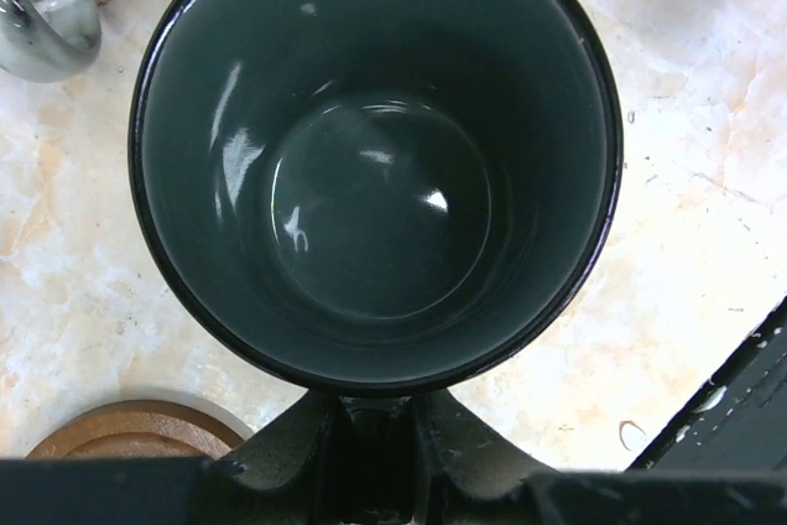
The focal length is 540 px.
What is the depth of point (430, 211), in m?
0.147
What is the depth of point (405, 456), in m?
0.113
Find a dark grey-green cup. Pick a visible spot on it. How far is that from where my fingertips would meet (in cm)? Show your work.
Where the fingertips would meet: pixel (378, 367), depth ≈ 14.9 cm
Dark grey-green cup: pixel (375, 139), depth ≈ 14.3 cm
Forward = object depth - fingertip depth = 14.3 - 14.9 = -0.6 cm
Right of the fingertips ≈ -0.1 cm
Down from the fingertips ≈ -6.1 cm
Total distance = sqrt(forward^2 + right^2 + down^2) = sqrt((-0.6)^2 + (-0.1)^2 + (-6.1)^2) = 6.1 cm
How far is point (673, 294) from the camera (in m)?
0.207
